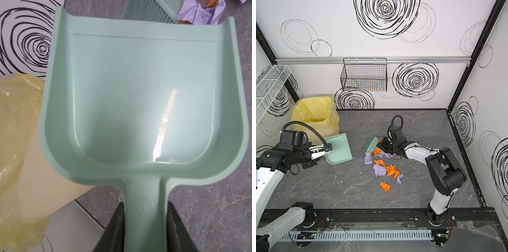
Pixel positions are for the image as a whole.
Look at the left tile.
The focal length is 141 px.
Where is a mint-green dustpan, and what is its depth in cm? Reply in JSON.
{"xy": [142, 98], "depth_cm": 12.3}
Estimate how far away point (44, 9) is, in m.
0.441
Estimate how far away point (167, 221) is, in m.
0.080
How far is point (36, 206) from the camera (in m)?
0.196
